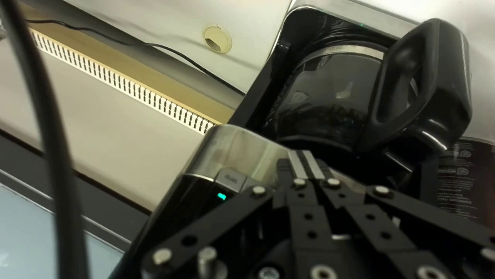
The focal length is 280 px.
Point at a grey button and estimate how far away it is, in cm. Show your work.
Location: (231, 178)
Edges: (218, 173), (242, 184)
Span in pixels = √((242 − 218)² + (184 − 173)²) = 26 px
True span ≈ 1.6 cm
Depth = focal length × true span ÷ span in pixels = 280 × 1.6 ÷ 26 = 17.2 cm
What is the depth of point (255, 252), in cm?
11.9
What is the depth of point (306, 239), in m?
0.088
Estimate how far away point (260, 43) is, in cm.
61.4
